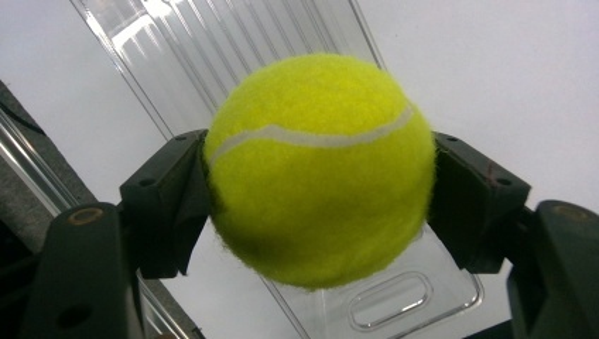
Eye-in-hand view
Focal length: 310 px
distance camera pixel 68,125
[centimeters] 20.5 cm.
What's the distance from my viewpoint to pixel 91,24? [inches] It's roughly 7.4 in from the lens.
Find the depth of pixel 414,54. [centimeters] Approximately 19.7 cm.
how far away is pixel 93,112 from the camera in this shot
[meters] Estimated at 0.203 m.
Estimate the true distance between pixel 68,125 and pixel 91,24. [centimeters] My estimate is 6.8 cm.
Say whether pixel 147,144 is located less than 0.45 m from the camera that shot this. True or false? true
